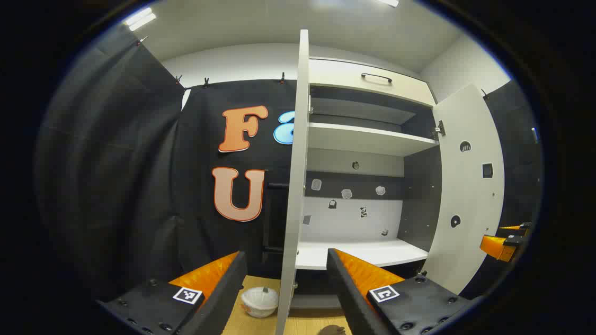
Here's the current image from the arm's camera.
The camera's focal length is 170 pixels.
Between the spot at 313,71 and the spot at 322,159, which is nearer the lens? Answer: spot at 313,71
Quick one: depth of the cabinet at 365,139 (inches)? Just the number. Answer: 22.3
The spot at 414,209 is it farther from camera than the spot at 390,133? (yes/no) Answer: Yes.
